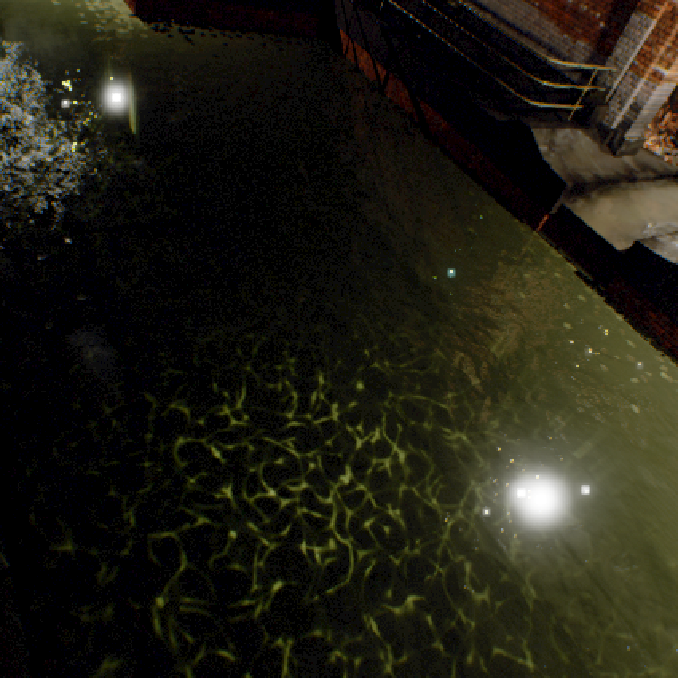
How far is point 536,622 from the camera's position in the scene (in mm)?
8721

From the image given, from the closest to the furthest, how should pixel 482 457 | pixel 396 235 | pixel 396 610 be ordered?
pixel 396 610
pixel 482 457
pixel 396 235

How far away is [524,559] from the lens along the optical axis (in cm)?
940

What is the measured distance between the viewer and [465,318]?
12355mm

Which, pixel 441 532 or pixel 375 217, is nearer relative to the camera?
pixel 441 532

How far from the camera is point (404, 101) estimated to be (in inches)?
497

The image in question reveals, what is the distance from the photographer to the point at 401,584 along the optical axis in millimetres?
8675

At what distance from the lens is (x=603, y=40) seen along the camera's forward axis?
10576 mm

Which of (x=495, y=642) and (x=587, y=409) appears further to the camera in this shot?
(x=587, y=409)

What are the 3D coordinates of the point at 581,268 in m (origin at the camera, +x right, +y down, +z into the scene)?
(4.69, -1.32, 9.72)

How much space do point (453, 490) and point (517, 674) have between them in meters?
3.33

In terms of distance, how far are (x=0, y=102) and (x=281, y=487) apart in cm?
1264

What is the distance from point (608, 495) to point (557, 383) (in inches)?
96.2

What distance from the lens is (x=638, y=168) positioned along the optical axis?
1093 cm

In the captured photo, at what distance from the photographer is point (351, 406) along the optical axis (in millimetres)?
11308

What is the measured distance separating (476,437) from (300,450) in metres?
3.86

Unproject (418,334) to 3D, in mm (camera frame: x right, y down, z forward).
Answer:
(2020, -82, 12666)

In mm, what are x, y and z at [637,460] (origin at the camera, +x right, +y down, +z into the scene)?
(5639, 2303, 9267)

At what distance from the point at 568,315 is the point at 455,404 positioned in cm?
309

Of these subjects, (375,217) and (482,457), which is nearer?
(482,457)

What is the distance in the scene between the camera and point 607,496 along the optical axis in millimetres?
9880

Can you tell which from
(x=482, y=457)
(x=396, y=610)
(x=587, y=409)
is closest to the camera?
(x=396, y=610)

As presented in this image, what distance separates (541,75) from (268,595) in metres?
12.2
